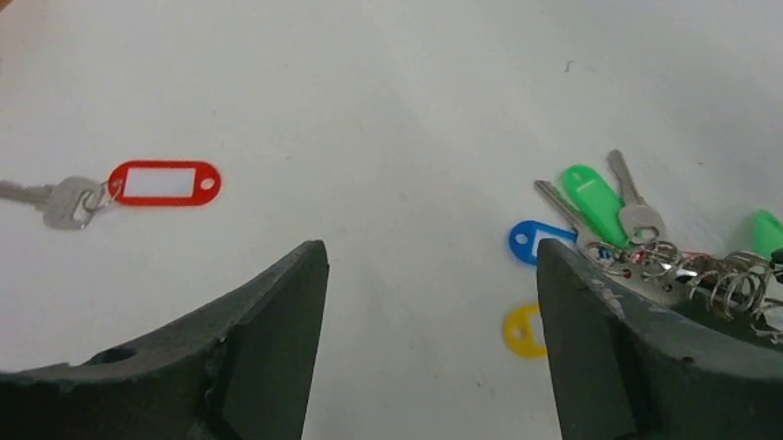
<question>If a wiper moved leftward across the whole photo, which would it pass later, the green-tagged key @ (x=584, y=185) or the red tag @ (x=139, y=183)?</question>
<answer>the red tag</answer>
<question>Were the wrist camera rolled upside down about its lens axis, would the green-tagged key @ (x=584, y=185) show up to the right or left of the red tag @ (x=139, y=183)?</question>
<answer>left</answer>
